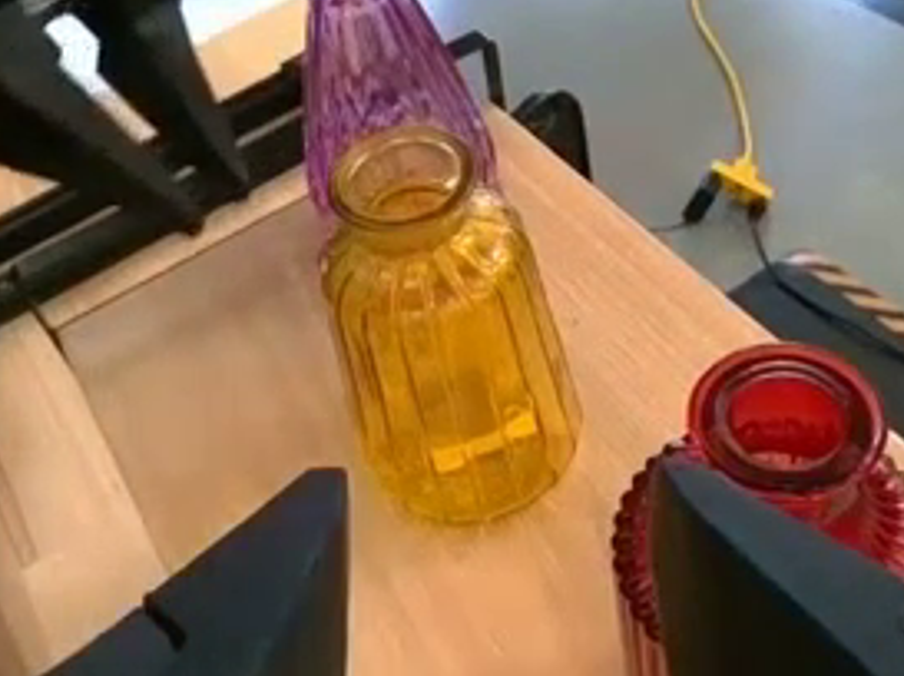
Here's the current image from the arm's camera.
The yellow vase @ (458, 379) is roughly five centimetres across.
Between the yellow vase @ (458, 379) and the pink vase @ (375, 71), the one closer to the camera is the yellow vase.
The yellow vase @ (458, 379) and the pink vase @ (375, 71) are twelve centimetres apart.
